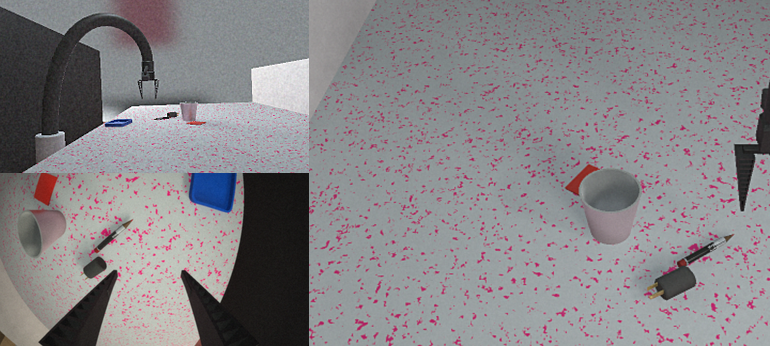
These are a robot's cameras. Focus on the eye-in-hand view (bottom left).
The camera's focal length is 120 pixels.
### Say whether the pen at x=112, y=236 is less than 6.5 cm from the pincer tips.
no

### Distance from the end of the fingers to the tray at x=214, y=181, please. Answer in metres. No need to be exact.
I'd put it at 0.19 m.

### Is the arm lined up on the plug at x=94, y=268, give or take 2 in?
no

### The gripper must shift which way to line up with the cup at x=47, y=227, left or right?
For the cup at x=47, y=227, it's left.

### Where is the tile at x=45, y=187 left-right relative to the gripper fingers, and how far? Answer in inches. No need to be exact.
Maybe 8 in left.

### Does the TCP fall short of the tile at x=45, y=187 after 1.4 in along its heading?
yes

